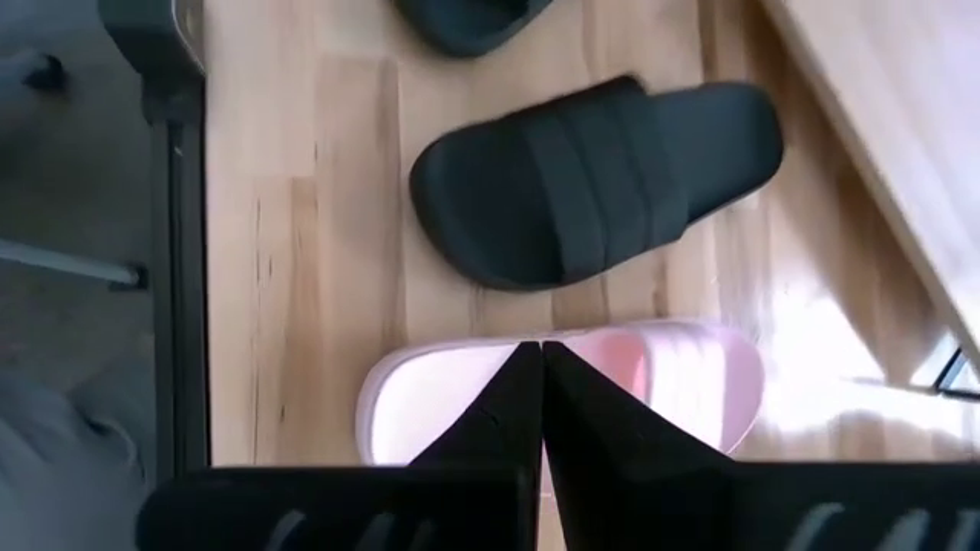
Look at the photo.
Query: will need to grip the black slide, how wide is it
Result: Looks like 9.1 centimetres.
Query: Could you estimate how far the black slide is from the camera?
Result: 25.6 centimetres from the camera.
